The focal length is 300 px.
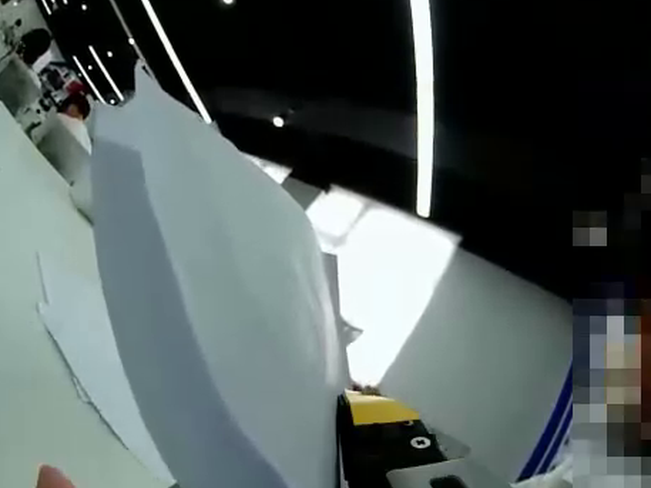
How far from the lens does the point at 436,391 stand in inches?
79.33

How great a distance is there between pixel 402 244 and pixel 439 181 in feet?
2.452

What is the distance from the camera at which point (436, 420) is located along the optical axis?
6.118 ft

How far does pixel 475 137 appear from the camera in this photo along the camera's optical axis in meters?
2.095

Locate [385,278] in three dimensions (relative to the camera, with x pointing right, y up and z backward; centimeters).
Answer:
(57.3, -32.5, -282.6)

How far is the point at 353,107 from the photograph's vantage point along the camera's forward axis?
105.27 inches

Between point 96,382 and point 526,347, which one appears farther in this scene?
point 526,347

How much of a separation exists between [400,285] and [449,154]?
1285 mm

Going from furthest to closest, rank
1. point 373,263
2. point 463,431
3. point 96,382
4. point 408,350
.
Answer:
point 373,263 → point 408,350 → point 463,431 → point 96,382

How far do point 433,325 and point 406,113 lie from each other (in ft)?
6.094

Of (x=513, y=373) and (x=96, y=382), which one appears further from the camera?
(x=513, y=373)

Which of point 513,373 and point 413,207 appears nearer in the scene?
point 513,373

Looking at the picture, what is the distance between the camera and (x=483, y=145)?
2.106 meters

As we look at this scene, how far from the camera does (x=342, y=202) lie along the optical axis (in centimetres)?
354.7

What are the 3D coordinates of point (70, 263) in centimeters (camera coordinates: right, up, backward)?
(-32.1, -2.2, -27.6)

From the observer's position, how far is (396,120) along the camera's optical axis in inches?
99.20

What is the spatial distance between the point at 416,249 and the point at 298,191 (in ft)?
5.579

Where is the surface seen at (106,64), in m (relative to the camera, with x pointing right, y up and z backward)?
(-4.379, 3.643, -3.978)

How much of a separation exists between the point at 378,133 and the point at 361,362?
2128 mm

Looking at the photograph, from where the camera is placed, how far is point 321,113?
9.778ft

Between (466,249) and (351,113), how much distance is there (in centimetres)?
177.3

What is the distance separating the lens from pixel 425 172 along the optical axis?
2420 mm

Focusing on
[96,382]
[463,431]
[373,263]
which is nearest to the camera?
[96,382]
